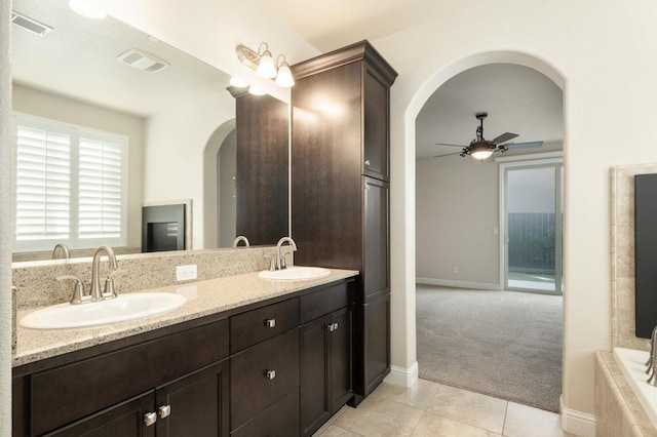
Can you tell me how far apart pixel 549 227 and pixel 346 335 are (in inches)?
208

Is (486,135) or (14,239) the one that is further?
(486,135)

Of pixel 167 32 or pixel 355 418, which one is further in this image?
pixel 355 418

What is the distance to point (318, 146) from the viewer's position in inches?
95.4

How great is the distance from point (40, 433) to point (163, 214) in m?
1.13

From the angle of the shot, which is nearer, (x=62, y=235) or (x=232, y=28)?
(x=62, y=235)

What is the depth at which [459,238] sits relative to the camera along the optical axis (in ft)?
21.6

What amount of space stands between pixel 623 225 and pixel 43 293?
113 inches

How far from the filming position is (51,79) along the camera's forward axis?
4.50 feet

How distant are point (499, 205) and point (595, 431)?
15.8 ft

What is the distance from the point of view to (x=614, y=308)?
1871 mm

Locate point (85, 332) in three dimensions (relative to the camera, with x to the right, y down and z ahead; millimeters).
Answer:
(-725, 342, 970)

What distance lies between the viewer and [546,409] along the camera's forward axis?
7.14ft

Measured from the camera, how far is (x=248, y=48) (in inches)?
87.0

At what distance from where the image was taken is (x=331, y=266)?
7.74 feet

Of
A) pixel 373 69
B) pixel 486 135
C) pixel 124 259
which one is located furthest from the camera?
pixel 486 135

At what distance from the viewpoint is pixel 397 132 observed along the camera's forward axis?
8.50ft

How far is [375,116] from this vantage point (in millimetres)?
2393

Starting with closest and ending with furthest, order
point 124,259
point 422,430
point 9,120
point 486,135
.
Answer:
1. point 9,120
2. point 124,259
3. point 422,430
4. point 486,135

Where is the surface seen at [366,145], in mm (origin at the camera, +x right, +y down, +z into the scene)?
(269, -513, 2273)

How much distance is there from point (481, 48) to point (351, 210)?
4.76 ft

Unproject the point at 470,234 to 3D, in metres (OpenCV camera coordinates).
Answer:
(2.82, 0.32, 6.44)

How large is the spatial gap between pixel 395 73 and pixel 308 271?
1676 millimetres
